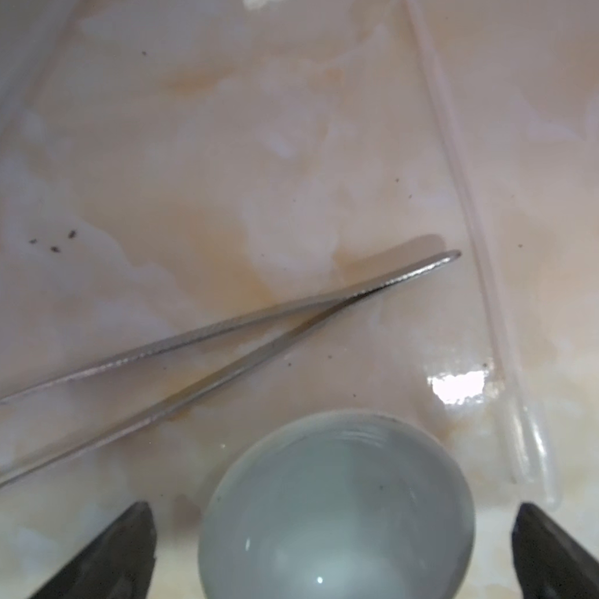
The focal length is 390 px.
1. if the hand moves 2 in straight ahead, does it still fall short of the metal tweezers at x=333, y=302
Nope
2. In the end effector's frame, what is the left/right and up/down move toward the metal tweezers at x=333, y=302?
0.1 in to the right / 1.6 in up
